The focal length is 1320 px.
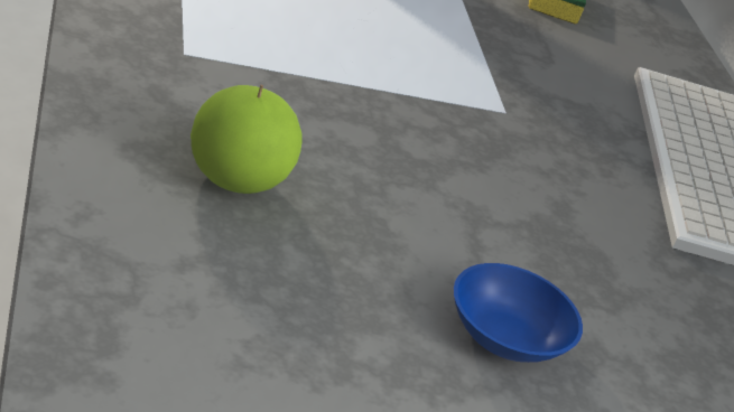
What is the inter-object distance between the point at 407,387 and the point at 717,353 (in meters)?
0.275

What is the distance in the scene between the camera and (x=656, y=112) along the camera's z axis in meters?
1.278

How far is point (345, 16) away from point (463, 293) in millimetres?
425

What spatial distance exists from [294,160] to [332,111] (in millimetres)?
164

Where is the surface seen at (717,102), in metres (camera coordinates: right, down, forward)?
(0.353, -0.104, 1.329)

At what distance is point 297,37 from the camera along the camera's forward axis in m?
1.220

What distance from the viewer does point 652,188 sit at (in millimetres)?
1186

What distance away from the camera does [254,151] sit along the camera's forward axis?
0.951 m

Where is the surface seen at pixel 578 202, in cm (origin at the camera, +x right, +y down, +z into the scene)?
(18.1, -0.3, 113.0)

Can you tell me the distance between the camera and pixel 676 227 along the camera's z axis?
1.117m

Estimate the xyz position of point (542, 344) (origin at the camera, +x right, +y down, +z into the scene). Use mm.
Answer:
(126, 99, 949)

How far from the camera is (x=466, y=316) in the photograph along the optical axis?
91.1cm

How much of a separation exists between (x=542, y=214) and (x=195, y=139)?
306 mm

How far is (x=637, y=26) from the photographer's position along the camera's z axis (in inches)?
57.83

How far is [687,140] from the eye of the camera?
4.078 feet

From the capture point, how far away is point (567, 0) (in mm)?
1409
